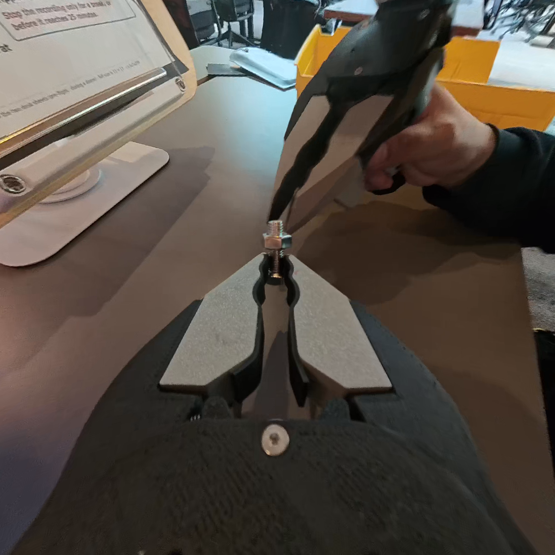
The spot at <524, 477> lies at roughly 0.142 metres from the camera.
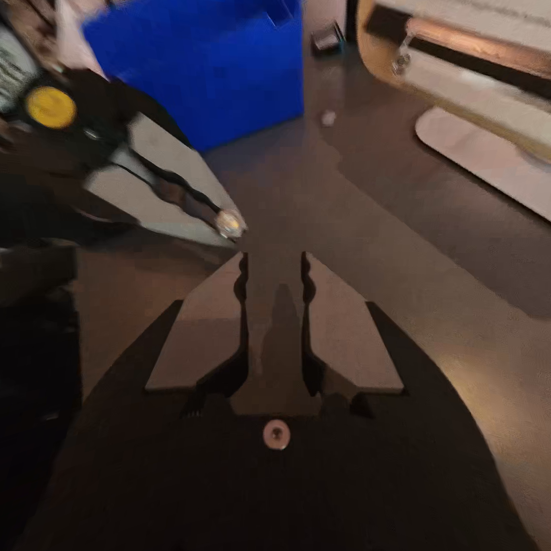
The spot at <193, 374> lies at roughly 0.066 metres from the camera.
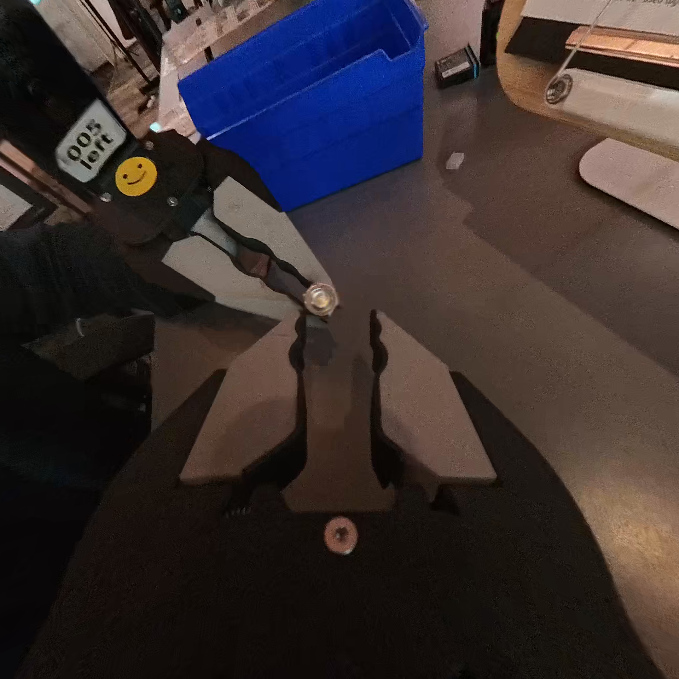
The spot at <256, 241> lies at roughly 0.167 metres from the camera.
